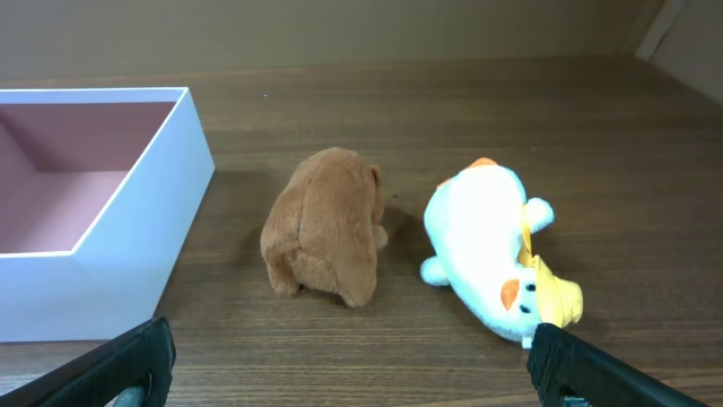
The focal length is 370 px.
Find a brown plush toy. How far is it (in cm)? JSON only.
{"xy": [322, 235], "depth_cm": 22.6}
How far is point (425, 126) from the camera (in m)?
0.444
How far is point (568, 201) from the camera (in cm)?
34.5
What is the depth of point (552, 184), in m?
0.363
